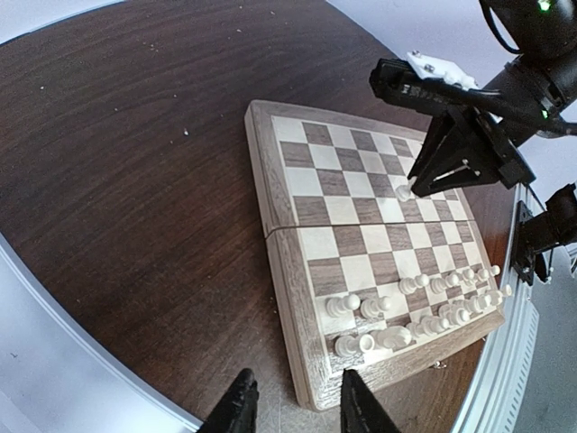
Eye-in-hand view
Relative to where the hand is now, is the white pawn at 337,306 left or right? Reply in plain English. Measured against the claw, the white pawn at 337,306 lies right.
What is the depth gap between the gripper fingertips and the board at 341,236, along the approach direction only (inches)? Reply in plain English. The board at 341,236 lies ahead of the gripper tips, along the gripper axis, by 6.7 inches.
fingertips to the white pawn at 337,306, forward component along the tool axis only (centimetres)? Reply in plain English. Looking down the gripper's axis, the fingertips are behind the white pawn at 337,306 by 11.8 centimetres.
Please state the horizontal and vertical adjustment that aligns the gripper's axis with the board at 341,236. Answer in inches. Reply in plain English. To center the board at 341,236 on the tool axis, the gripper moves 1.4 inches right and 1.1 inches down.
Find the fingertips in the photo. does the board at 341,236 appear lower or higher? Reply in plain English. The board at 341,236 is higher in the photo.
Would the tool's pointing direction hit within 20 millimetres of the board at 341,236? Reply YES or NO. NO
